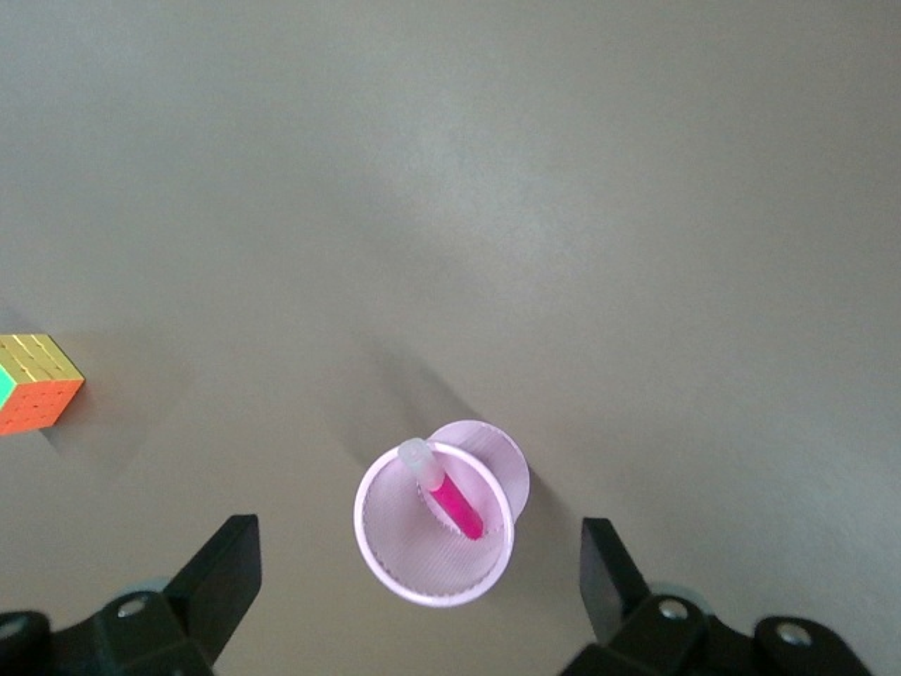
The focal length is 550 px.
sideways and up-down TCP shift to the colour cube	left by 32 centimeters, then up by 1 centimeter
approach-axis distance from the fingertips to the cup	16 centimeters
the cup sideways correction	left by 2 centimeters
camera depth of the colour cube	43 centimeters
